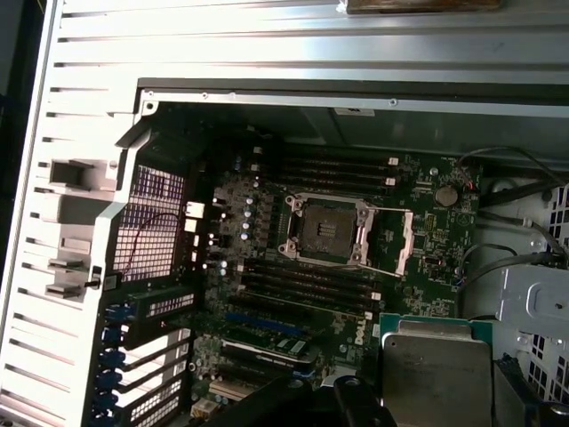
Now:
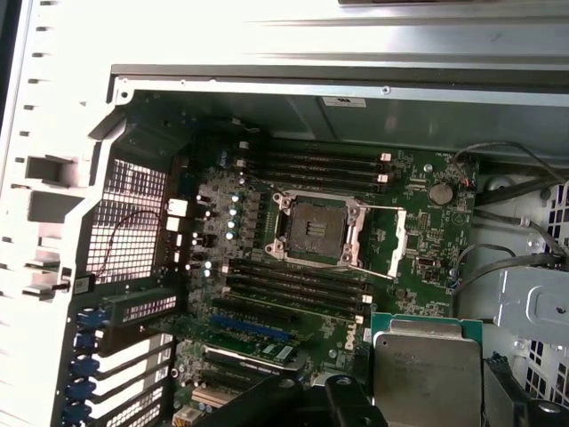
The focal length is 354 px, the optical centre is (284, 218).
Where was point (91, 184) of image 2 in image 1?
[118, 189]
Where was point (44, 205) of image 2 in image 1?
[73, 209]
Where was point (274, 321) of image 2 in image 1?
[287, 317]
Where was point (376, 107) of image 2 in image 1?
[384, 116]
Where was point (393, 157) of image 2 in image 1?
[400, 161]
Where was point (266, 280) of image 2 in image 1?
[279, 279]
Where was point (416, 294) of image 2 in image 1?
[423, 291]
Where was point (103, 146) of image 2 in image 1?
[129, 153]
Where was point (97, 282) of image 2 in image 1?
[123, 280]
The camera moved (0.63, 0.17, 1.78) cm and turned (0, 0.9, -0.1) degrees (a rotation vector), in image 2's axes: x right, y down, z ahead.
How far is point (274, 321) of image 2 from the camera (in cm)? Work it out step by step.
Same point in image 1: (287, 317)
Lens distortion: small
Corrected for the turn = (287, 317) rotated by (0, -0.9, 0.1) degrees = (281, 317)
Shift in x = 281 - 274 = 7 px, too small to triangulate
Estimated depth ≈ 31.6 cm
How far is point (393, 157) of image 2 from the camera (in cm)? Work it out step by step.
Same point in image 1: (400, 161)
Lens distortion: small
Corrected for the turn = (400, 161) rotated by (0, -0.9, 0.1) degrees = (394, 161)
Shift in y = 161 - 157 = 4 px, too small to triangulate
Estimated depth ≈ 29.4 cm
